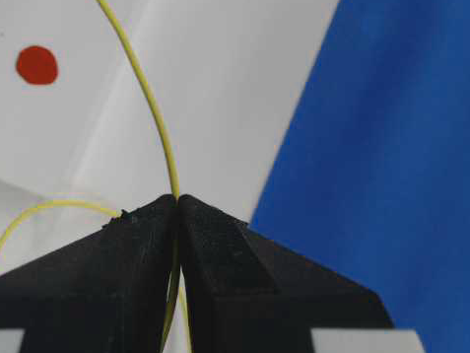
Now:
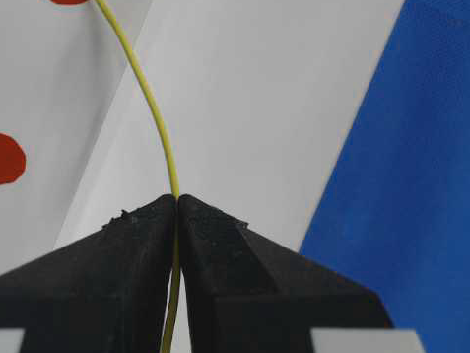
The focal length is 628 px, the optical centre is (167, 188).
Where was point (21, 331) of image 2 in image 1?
on the gripper
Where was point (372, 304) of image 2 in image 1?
on the gripper
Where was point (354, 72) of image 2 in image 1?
out of view
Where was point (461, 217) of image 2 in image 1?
[453, 21]
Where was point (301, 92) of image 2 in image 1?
out of view
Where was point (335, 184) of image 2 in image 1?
out of view
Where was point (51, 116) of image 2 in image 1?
out of view
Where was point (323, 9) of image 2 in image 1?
out of view
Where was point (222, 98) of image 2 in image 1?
out of view
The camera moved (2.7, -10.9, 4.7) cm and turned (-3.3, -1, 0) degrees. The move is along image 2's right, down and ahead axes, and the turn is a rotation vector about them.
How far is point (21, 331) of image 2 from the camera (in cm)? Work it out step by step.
Match in image 1: it moves with the camera, so can't triangulate
Depth by eye: about 7.0 cm
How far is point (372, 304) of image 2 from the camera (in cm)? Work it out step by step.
Match in image 1: it moves with the camera, so can't triangulate
Depth by eye: about 7.5 cm
